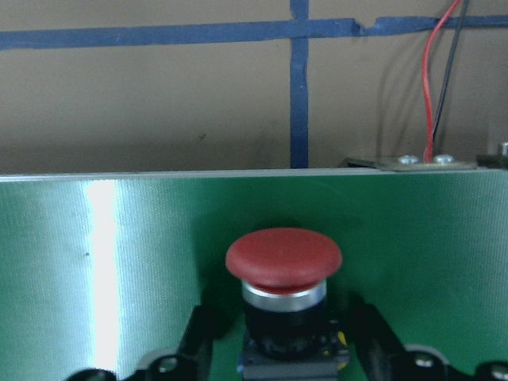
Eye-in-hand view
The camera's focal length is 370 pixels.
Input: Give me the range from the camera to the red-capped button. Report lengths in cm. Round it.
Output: It's 12 centimeters away.
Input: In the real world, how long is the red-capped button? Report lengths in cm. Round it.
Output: 4 centimeters end to end.
